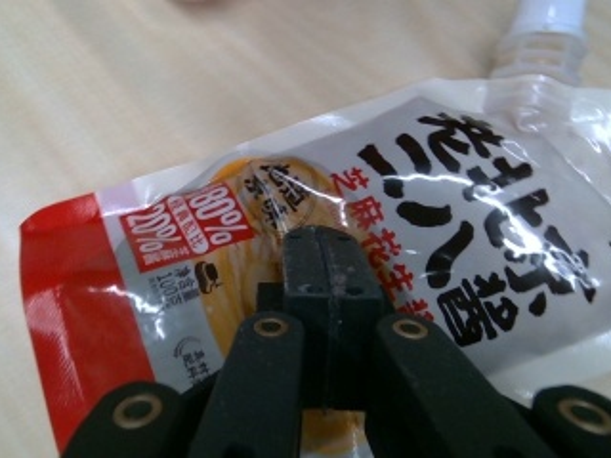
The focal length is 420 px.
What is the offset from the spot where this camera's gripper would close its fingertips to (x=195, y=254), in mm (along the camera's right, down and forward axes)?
(-24, -1, -23)

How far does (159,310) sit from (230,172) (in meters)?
0.039

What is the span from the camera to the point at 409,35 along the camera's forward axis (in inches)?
5.50

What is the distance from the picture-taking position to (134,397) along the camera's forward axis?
0.185ft

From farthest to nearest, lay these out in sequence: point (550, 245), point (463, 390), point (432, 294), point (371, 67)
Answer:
1. point (371, 67)
2. point (550, 245)
3. point (432, 294)
4. point (463, 390)

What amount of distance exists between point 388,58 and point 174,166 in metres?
0.077

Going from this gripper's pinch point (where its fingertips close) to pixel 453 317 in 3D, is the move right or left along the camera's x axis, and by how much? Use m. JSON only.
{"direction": "right", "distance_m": 0.031}

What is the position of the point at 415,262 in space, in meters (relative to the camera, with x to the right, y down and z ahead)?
(0.023, 0.007, 0.091)

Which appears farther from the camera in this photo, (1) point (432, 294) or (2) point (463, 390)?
(1) point (432, 294)

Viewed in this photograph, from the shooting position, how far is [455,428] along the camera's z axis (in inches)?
1.98

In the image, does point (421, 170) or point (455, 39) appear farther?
point (455, 39)

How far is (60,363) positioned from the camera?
95 millimetres

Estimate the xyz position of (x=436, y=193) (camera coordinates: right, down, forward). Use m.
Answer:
(0.035, -0.010, 0.115)

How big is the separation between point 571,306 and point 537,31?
0.081 metres

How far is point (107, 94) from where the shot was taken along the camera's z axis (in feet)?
0.420

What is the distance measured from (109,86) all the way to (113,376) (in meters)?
0.092

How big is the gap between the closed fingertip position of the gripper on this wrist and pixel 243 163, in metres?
0.031

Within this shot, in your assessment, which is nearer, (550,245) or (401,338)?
(401,338)

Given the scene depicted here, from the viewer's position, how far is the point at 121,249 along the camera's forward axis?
0.345 ft

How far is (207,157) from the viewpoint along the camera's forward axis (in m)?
0.124

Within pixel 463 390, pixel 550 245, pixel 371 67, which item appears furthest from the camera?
pixel 371 67

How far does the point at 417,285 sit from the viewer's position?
0.090m

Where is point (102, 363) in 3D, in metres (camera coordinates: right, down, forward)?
(-0.042, 0.028, 0.083)

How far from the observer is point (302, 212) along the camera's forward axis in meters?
0.094

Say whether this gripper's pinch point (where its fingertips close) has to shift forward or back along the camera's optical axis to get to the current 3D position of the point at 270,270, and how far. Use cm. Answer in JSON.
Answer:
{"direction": "back", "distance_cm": 2.2}

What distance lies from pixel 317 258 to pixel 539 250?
0.211 feet

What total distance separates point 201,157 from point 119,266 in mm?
44
